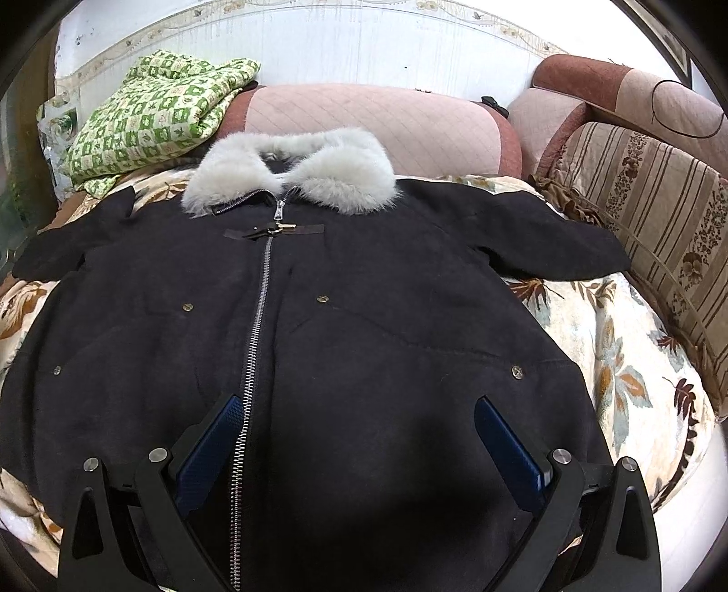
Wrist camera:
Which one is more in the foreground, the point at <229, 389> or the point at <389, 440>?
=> The point at <389, 440>
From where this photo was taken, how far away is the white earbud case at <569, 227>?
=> No white earbud case in view, so I can't say.
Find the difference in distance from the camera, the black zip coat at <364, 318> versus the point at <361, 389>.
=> 0.050m
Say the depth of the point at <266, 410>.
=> 0.158m
